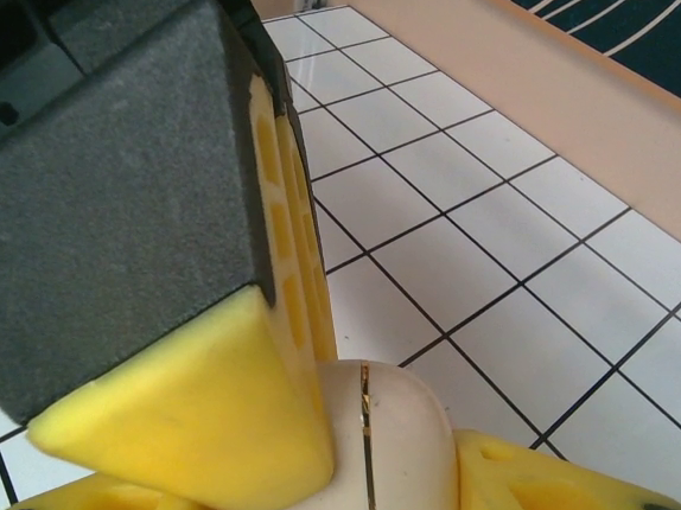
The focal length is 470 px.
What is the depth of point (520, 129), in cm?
56.7
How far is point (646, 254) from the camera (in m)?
0.462
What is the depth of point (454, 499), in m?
0.077
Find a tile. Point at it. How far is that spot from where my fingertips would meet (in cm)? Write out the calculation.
Where the fingertips would meet: at (332, 458), depth ≈ 9.3 cm
Tile: at (519, 343), depth ≈ 37.7 cm
Forward = object depth − fingertip depth = 37.7 − 9.3 = 28.4 cm
Right of the fingertips ≈ 15.7 cm
Down from the fingertips ≈ 1.2 cm
Straight-line distance = √(forward² + right² + down²) = √(28.4² + 15.7² + 1.2²) = 32.5 cm
